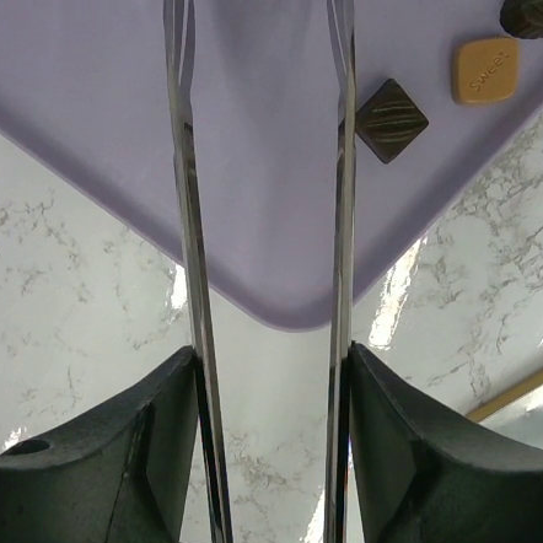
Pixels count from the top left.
Operator: Give your best guess for how wide the chocolate seen at (390, 122) is. Round it. Spell it out.
Robot: one inch
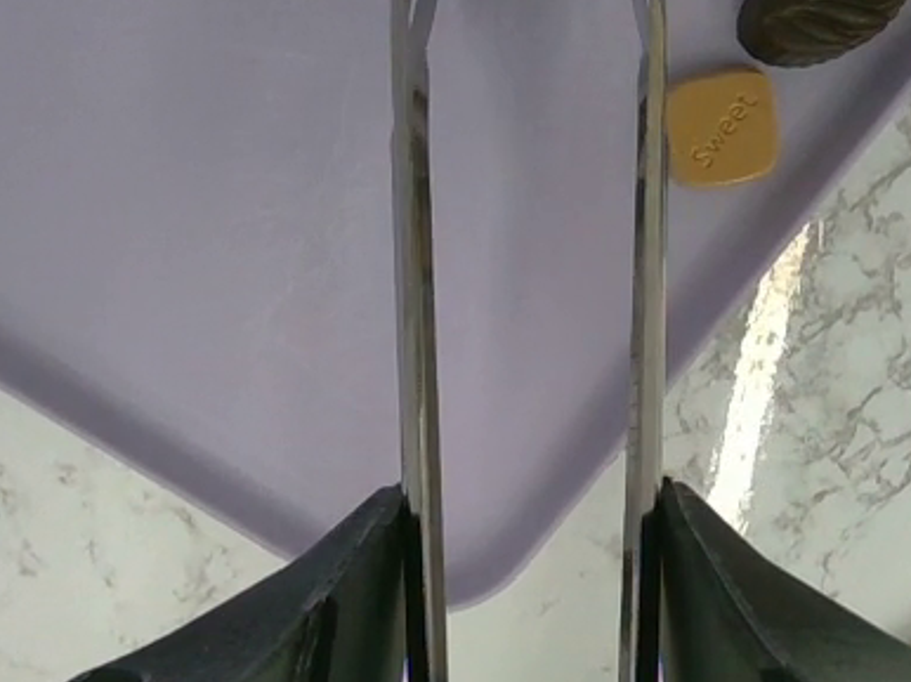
Operator: Give your best guess for how wide the small caramel square seen at (723, 116) is. Round it. Spell it out.
Robot: one inch
